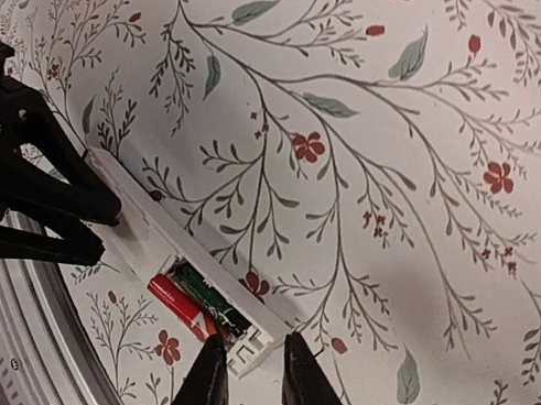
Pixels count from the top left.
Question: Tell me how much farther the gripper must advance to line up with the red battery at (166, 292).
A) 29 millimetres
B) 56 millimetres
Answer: B

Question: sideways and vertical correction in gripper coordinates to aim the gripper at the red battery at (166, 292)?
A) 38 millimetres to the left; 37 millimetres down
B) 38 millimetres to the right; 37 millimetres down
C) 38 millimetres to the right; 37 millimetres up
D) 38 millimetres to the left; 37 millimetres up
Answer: A

